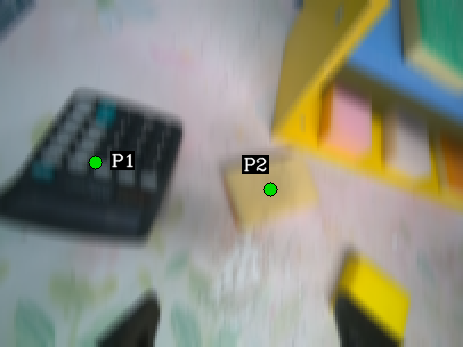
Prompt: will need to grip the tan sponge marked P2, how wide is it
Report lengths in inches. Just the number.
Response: 2.7

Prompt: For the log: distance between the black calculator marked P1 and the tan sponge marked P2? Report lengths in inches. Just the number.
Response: 7.5

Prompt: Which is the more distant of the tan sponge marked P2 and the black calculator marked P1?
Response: tan sponge

